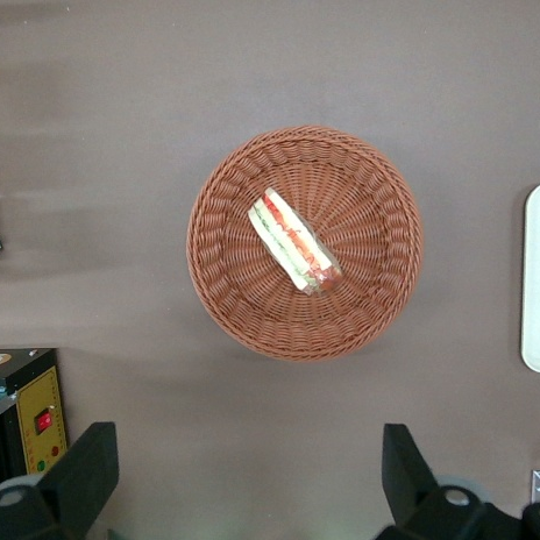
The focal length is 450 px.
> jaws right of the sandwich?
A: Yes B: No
B
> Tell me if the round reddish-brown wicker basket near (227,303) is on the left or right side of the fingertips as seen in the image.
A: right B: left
B
